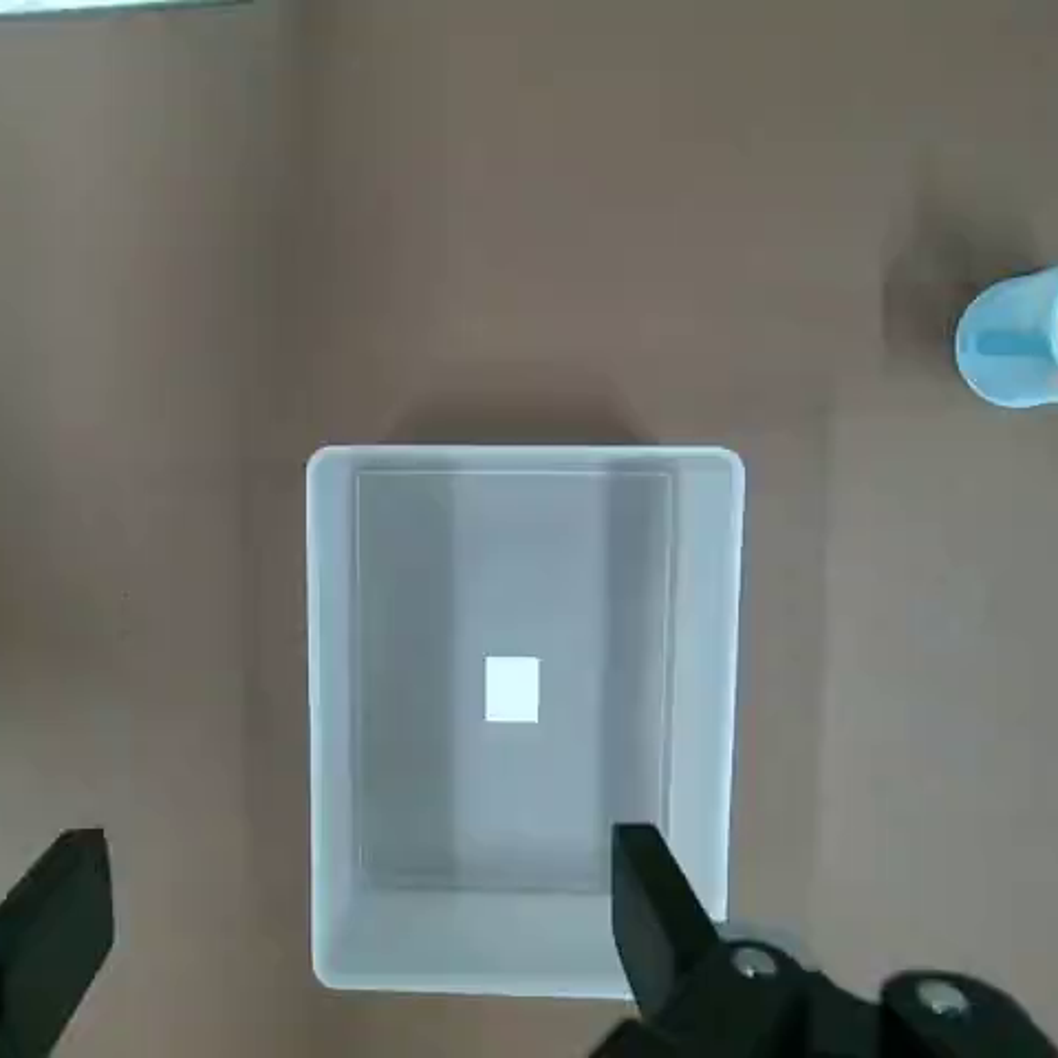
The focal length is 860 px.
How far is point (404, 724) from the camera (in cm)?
58.9
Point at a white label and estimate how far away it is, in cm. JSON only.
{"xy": [512, 688], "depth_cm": 58.2}
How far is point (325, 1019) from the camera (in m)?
0.610
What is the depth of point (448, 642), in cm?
58.2
